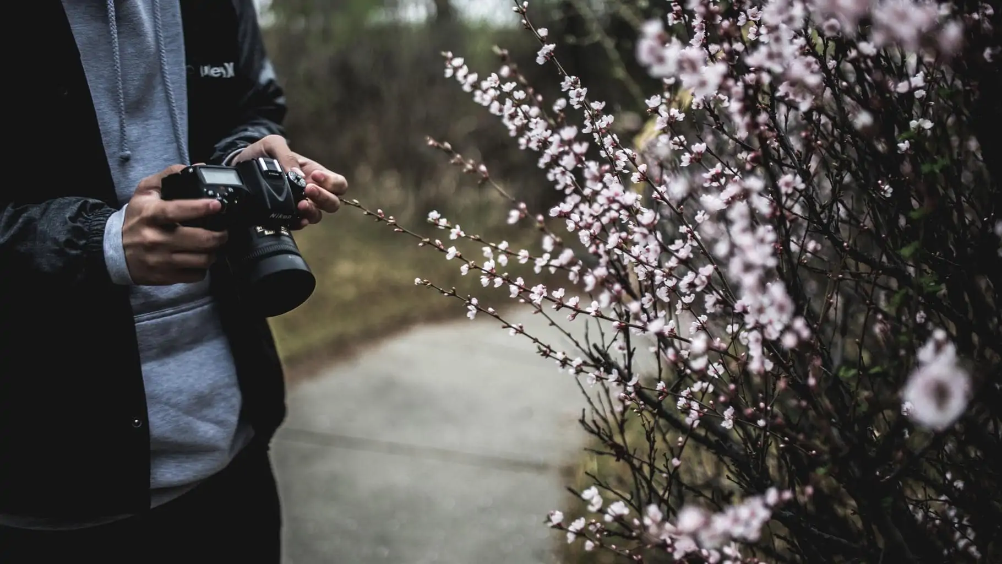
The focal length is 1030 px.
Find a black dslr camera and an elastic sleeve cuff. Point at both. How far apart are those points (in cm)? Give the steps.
Black dslr camera: at (252, 226), depth ≈ 96.3 cm
Elastic sleeve cuff: at (116, 249), depth ≈ 89.9 cm
Gap in the image plane ≈ 10.6 cm
Depth gap = 96.3 - 89.9 = 6.4 cm
Total distance = √(gap in the image plane² + depth gap²) = √(10.6² + 6.4²) = 12.4 cm
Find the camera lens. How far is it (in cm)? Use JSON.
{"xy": [270, 270], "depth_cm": 94.6}
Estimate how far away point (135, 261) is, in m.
0.890
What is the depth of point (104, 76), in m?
0.990
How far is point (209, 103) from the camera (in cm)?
111.1
